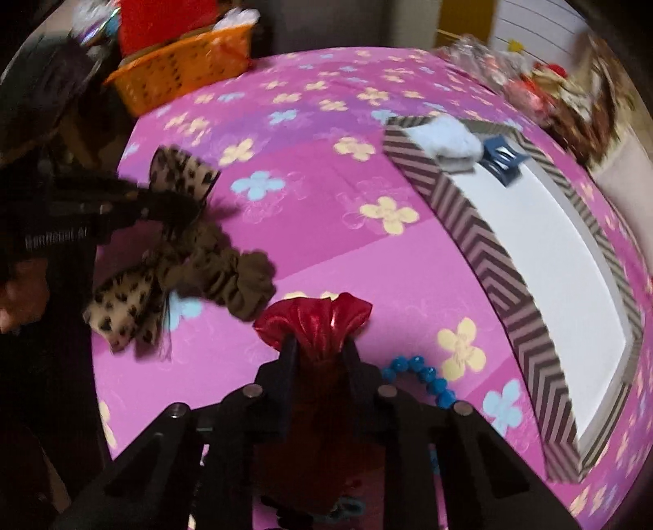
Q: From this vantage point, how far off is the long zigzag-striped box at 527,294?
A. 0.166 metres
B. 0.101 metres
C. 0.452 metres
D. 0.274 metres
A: B
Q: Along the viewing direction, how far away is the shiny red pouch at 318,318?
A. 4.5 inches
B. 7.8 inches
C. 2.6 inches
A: A
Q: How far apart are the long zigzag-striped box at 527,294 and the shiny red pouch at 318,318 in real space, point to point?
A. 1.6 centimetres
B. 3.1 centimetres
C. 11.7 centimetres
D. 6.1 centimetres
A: C
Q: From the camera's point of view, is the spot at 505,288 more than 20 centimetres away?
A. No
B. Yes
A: A
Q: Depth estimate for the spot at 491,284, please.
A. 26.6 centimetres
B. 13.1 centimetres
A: B
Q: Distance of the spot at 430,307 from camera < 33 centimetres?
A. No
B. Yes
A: B
